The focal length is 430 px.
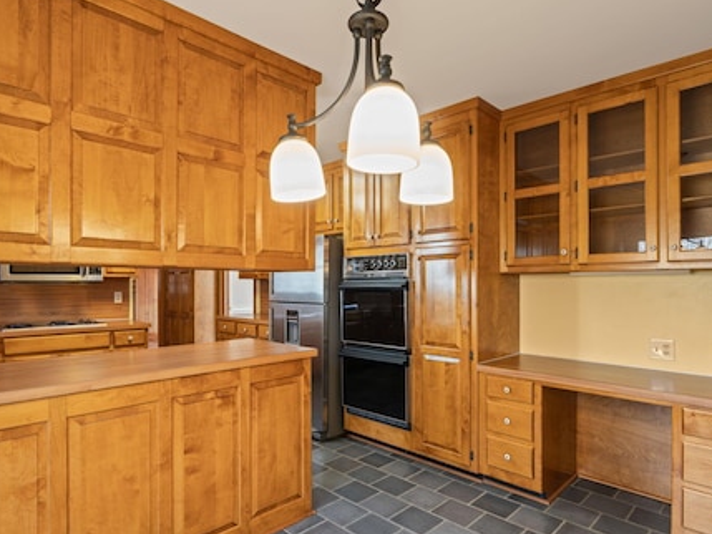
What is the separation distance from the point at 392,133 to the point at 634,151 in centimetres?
216

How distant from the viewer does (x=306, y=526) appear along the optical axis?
87.9 inches

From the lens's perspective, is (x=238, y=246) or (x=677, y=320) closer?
(x=238, y=246)

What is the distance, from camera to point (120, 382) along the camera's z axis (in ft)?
5.27

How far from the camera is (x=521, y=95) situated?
284 cm

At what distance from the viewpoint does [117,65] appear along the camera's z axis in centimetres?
175

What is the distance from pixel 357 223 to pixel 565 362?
1.76 meters

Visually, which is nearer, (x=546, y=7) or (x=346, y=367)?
(x=546, y=7)

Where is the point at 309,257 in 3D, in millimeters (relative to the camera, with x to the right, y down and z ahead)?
(-278, -49, 2508)

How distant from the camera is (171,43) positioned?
1.92 metres

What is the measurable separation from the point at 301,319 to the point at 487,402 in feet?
5.32

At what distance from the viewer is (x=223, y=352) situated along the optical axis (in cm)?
217

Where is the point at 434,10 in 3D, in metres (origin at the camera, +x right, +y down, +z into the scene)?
(0.33, -1.12, 1.95)

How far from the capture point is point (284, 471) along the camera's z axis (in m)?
2.21

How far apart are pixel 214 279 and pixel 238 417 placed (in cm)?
371

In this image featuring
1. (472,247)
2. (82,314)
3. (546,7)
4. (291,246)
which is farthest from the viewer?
(82,314)

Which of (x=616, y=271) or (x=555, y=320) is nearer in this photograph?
(x=616, y=271)

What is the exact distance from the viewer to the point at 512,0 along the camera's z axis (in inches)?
74.7

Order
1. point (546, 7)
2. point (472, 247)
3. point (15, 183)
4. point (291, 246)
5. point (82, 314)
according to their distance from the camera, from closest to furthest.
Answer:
point (15, 183)
point (546, 7)
point (291, 246)
point (472, 247)
point (82, 314)

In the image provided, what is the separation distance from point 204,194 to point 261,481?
1.43m

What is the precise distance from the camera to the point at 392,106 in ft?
3.55

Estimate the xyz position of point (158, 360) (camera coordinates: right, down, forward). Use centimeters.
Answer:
(-90, 43, 192)

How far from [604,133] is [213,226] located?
234 cm
